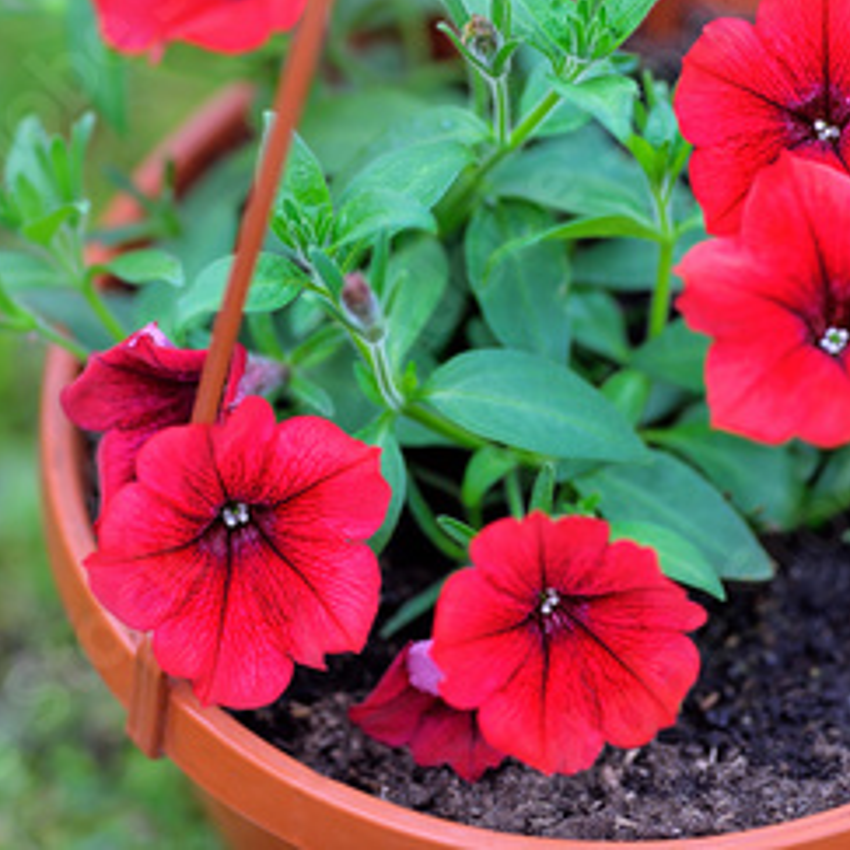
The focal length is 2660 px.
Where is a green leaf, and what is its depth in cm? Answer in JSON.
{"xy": [533, 407], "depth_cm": 59.8}
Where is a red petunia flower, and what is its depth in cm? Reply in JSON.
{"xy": [837, 309], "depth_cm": 55.1}
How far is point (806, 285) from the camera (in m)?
0.545
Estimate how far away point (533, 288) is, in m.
0.632
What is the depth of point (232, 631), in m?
0.563
